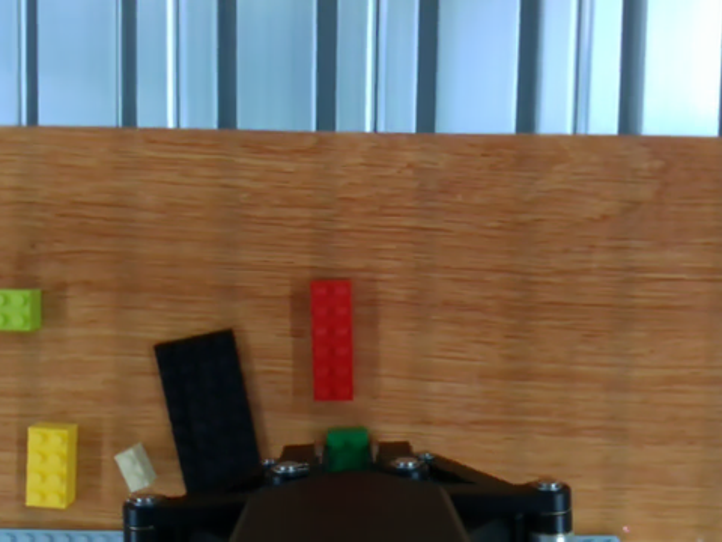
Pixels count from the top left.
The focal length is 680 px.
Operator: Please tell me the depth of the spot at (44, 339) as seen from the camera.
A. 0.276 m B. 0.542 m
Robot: A.
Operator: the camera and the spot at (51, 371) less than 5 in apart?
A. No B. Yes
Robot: A.
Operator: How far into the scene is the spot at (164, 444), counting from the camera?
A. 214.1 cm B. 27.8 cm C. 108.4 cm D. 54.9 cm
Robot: B.
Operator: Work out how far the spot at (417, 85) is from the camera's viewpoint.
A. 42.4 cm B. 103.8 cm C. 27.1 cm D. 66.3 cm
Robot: C.
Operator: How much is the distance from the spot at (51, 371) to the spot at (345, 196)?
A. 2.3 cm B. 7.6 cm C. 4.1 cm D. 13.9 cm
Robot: D.
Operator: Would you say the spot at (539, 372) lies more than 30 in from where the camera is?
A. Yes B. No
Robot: B.
